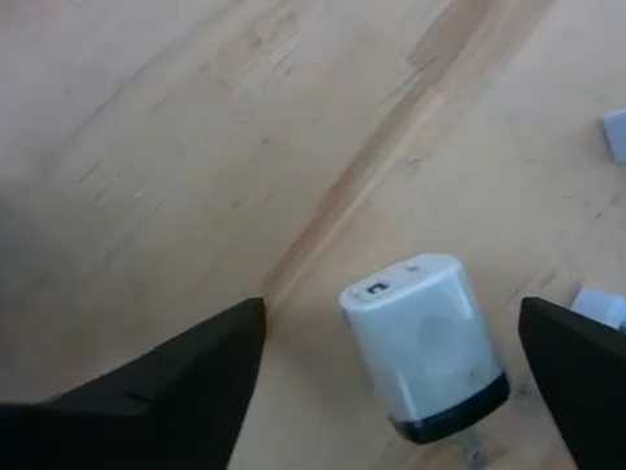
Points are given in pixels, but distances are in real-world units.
the spot at <578, 230> to the spot at <5, 72> straight line: 15.5 cm
the spot at <616, 163> distance to camera: 12.0 cm
depth reading for the spot at <548, 426>: 12.2 cm
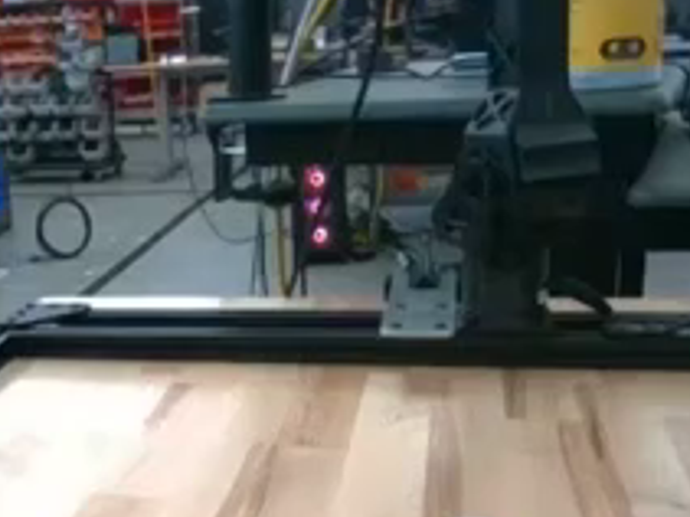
the spot at <335, 453> to the spot at <312, 125> straight line: 56.2 cm
the spot at <632, 273> distance to camera: 106.5 cm
depth reading for the spot at <103, 322>: 83.6 cm
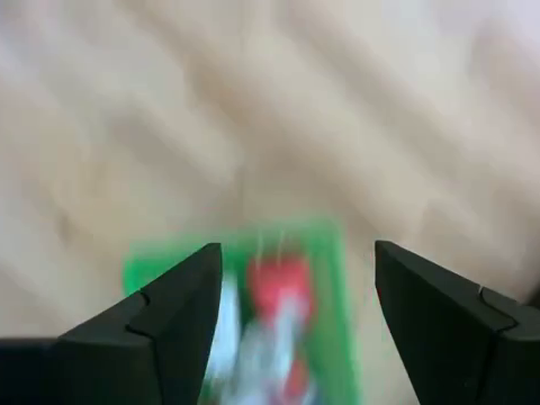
the spot at <53, 363> to the spot at <513, 253> straight line: 29.7 cm
the spot at <266, 38> distance to camera: 25.0 cm
depth reading for the spot at <513, 253>: 25.9 cm
